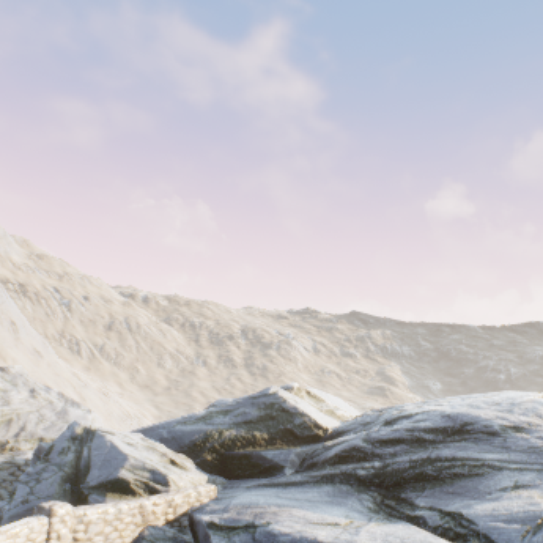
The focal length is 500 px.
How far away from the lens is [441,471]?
50.7 ft

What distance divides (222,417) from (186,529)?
617 centimetres

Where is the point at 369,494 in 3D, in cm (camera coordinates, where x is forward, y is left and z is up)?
(1571, -325, -742)

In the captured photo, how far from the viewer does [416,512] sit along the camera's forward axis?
1389 cm

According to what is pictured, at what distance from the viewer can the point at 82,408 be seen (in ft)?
102

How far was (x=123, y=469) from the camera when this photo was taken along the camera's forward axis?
17.2 m

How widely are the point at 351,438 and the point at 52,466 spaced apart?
35.8ft

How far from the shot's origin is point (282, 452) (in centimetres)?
2011

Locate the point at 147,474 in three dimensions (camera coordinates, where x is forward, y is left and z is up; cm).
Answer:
(1736, 419, -712)

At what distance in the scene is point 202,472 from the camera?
19.9m

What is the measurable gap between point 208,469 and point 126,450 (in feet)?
13.8

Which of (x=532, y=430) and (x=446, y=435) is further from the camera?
(x=446, y=435)

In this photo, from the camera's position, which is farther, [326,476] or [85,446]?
[85,446]

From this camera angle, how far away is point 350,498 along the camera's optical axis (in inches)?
615

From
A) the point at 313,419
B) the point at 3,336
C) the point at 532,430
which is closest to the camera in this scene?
the point at 532,430

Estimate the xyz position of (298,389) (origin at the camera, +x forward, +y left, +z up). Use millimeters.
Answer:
(25849, -1514, -6330)

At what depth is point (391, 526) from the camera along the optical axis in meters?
13.0

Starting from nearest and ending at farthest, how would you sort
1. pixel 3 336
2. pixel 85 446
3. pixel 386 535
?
pixel 386 535 → pixel 85 446 → pixel 3 336

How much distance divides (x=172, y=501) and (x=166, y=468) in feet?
6.04

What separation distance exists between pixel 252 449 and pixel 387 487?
7123mm

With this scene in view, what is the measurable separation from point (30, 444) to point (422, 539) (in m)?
21.2

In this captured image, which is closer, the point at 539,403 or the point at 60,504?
the point at 60,504

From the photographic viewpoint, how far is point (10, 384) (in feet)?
102
